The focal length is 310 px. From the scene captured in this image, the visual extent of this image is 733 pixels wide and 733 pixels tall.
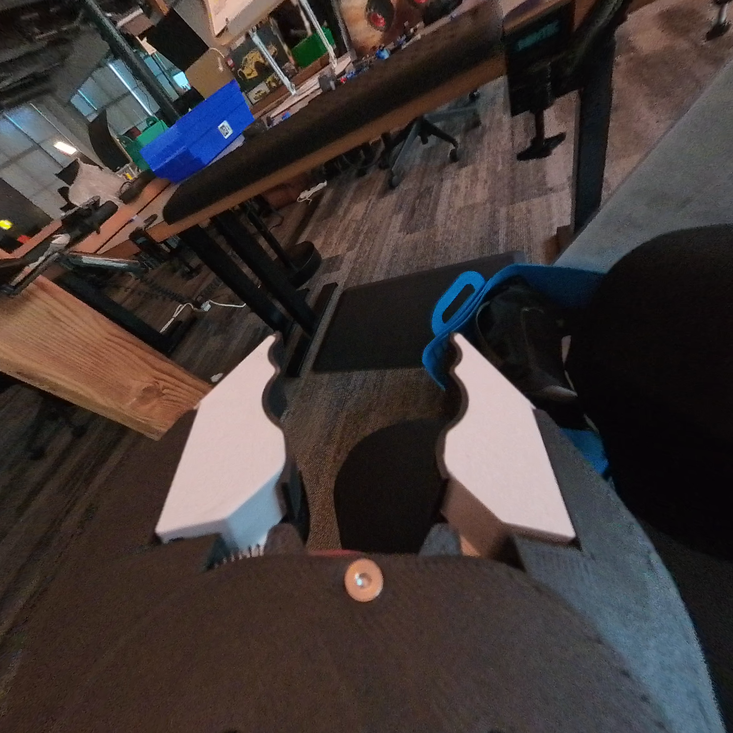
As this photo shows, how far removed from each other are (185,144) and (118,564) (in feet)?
3.43

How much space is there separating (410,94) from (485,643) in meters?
0.48

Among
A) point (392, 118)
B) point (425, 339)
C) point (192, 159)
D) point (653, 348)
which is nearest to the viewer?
point (653, 348)

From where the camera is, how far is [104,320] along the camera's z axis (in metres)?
0.74

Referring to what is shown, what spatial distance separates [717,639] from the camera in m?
0.17

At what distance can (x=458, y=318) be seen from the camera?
2.436 ft

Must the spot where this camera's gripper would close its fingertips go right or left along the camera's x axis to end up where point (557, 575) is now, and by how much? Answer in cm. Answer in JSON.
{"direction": "right", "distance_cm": 3.3}

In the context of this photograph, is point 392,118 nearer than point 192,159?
Yes

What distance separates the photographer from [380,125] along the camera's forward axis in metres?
0.40

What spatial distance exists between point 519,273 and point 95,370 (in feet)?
3.39

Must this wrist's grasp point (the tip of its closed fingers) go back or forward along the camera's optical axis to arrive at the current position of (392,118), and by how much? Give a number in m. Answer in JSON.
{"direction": "forward", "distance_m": 0.238}

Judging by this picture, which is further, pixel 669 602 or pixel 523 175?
pixel 523 175

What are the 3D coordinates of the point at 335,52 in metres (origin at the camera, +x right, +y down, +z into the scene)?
(-0.150, -1.518, 1.485)

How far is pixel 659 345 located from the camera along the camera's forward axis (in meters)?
0.16

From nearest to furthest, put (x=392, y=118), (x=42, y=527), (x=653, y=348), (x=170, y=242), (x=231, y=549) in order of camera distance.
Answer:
(x=231, y=549) → (x=653, y=348) → (x=392, y=118) → (x=170, y=242) → (x=42, y=527)

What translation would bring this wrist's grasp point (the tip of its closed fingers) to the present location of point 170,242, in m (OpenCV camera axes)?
(-0.813, -0.499, 1.126)

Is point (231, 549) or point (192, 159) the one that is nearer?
point (231, 549)

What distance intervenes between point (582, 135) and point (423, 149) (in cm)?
175.6

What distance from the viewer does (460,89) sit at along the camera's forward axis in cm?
35.5

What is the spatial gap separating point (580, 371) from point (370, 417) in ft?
2.73

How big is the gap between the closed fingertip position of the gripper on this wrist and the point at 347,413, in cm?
93.5

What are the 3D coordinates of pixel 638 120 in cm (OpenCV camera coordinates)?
(110.9, -100.3, 125.2)

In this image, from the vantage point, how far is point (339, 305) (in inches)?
57.64

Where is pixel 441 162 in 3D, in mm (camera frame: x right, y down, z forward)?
(453, -1234, 1857)

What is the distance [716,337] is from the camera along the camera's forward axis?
5.44 inches

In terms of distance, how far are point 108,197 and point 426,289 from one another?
115.1 centimetres

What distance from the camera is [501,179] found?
147.3cm
